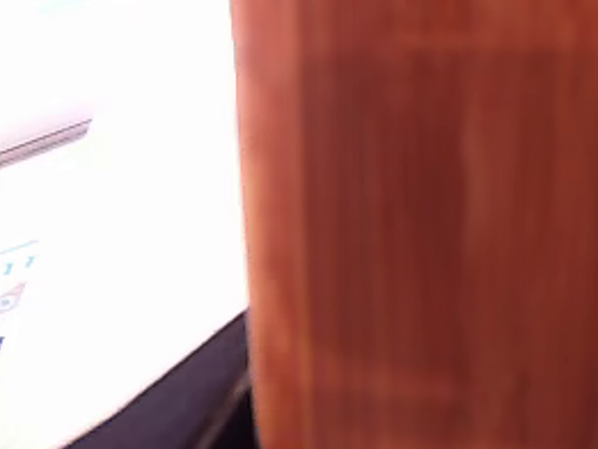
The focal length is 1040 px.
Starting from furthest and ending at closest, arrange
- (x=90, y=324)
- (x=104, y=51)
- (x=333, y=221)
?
(x=104, y=51), (x=90, y=324), (x=333, y=221)

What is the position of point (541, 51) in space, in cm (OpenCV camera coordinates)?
(1.7, -1.2, 7.3)

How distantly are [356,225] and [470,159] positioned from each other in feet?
0.035

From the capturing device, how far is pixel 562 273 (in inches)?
3.25

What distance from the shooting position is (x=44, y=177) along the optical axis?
2885 mm

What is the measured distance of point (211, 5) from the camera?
27.09 inches

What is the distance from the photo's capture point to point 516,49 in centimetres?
7.3

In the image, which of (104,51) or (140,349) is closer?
(140,349)

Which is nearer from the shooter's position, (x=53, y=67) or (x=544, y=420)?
(x=544, y=420)

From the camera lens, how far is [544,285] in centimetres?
8.3

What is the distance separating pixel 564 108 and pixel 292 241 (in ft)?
0.079

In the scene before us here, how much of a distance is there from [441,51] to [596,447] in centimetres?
4.0

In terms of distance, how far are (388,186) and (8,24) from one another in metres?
3.071

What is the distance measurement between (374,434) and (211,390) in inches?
0.76

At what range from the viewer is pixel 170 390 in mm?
106

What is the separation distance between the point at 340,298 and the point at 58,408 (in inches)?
11.74

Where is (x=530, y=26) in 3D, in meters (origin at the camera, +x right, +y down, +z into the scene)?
(0.016, -0.014, 0.072)

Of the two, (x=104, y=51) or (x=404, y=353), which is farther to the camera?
(x=104, y=51)

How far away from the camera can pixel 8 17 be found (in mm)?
2978

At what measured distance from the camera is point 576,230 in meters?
0.080

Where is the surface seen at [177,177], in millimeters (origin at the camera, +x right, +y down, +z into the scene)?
(-55, -22, 483)

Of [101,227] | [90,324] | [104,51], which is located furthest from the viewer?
[104,51]

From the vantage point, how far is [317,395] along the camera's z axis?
9.1 cm
